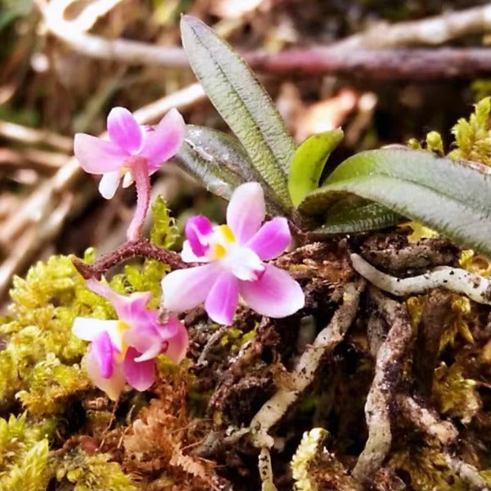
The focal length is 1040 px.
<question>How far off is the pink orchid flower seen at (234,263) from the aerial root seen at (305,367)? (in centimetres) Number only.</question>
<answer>2.1</answer>
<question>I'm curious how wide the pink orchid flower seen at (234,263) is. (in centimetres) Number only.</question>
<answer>1.7</answer>
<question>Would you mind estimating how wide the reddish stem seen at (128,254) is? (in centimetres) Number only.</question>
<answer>0.2</answer>
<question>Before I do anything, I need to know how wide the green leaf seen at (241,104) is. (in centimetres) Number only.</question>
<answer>0.7</answer>
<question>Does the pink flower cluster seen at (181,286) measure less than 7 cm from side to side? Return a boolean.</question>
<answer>True</answer>
